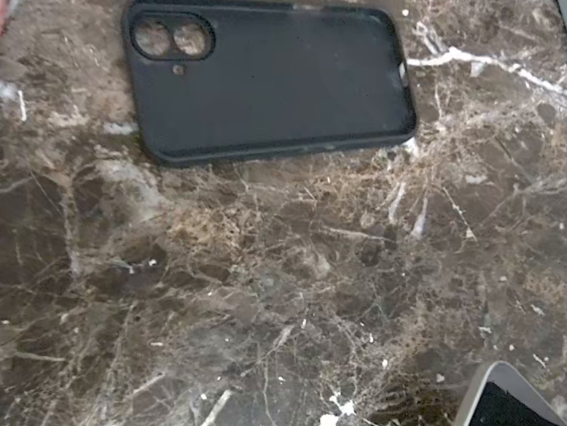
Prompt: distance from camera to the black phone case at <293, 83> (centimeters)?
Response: The black phone case at <293, 83> sits about 25.1cm away.

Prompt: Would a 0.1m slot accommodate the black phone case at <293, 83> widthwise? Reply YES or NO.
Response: YES

